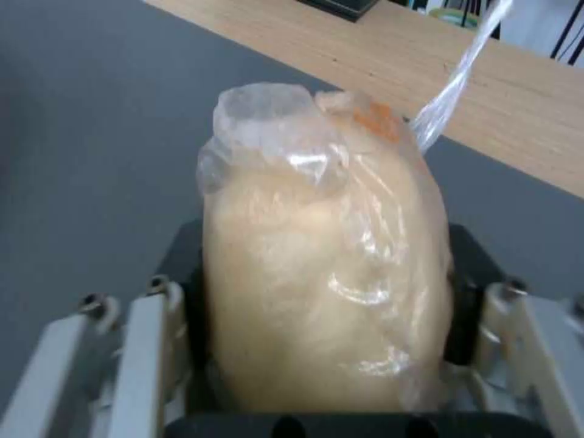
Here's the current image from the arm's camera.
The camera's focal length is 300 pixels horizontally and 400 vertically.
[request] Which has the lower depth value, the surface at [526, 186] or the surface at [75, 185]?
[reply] The surface at [75, 185], it seems.
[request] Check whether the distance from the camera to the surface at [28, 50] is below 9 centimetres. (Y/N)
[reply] N.
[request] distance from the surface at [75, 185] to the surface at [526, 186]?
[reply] roughly 23.0 centimetres
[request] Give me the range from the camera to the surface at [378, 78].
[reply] Depth: 23.2 centimetres.
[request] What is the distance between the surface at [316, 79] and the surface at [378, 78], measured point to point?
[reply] roughly 6.1 centimetres
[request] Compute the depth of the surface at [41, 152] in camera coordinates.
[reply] About 13.5 centimetres.
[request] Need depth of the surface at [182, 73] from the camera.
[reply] Close to 19.1 centimetres.
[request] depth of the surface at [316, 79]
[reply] I'd estimate 20.1 centimetres.
